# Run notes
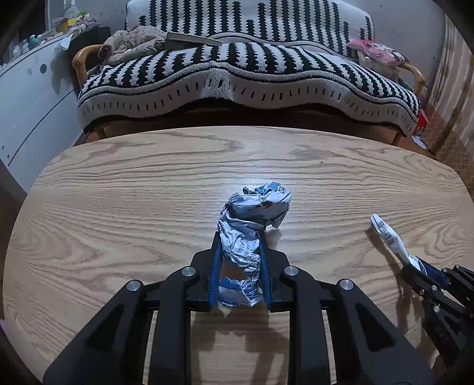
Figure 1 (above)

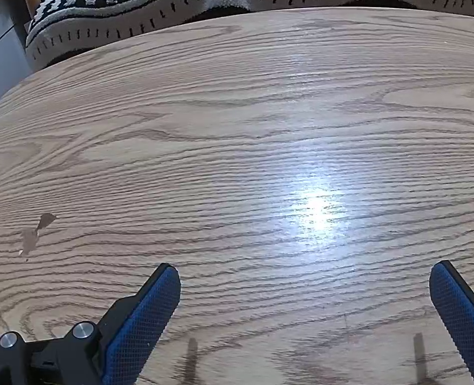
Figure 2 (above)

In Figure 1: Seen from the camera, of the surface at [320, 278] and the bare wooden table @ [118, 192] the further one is the bare wooden table @ [118, 192].
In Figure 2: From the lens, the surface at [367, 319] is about 0.127m away.
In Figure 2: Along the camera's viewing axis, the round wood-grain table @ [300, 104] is 0.221m out.
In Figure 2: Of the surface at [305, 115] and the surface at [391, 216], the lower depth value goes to the surface at [391, 216].
